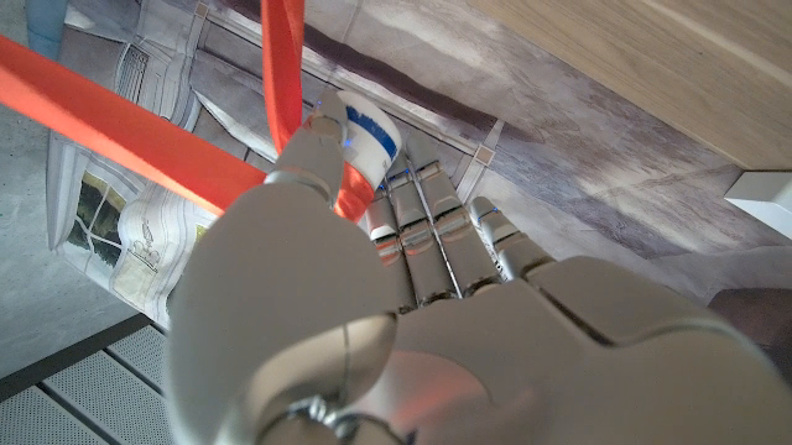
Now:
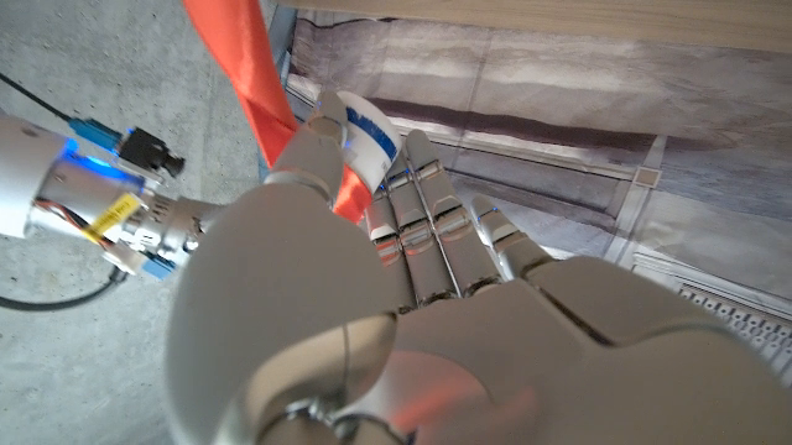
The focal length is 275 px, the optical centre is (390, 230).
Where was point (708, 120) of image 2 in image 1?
[532, 116]
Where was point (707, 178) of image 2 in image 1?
[522, 165]
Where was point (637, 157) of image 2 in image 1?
[481, 135]
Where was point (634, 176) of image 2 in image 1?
[475, 152]
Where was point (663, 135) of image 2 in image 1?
[502, 120]
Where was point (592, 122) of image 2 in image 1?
[453, 93]
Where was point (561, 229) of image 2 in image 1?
hidden
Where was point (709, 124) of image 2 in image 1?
[532, 119]
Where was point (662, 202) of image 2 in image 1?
[490, 179]
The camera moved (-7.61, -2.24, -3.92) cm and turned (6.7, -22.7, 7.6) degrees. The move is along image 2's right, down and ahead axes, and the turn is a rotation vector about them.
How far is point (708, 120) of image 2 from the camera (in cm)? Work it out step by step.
Same point in image 1: (532, 116)
Lens distortion: small, but non-square pixels can throw off triangulation
Depth by eye ≈ 38.6 cm
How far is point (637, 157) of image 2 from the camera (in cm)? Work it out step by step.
Same point in image 1: (481, 135)
Lens distortion: small, but non-square pixels can throw off triangulation
Depth by eye ≈ 41.9 cm
